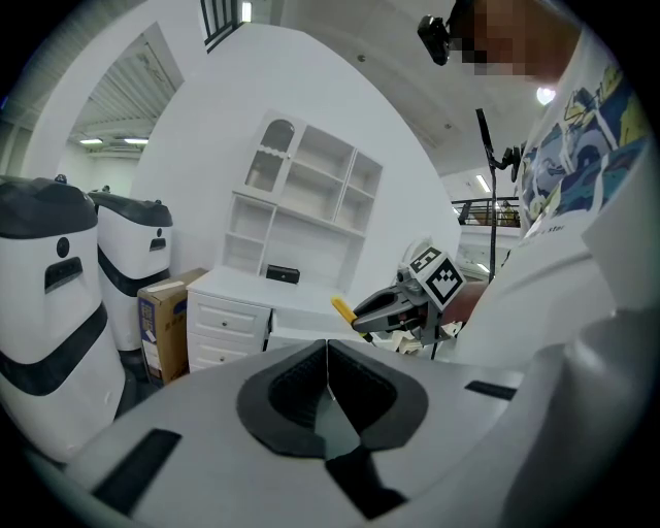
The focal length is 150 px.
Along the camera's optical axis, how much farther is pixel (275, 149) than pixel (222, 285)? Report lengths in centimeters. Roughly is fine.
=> 16 cm.
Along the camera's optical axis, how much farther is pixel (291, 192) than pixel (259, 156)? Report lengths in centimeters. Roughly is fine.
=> 30 cm.
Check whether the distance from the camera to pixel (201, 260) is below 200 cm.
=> Yep.
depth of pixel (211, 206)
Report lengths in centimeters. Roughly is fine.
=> 96 cm.
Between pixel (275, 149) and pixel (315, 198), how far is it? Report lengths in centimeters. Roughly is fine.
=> 47 cm.
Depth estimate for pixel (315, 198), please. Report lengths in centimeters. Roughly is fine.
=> 119 cm.
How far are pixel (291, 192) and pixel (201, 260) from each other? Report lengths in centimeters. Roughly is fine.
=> 87 cm.
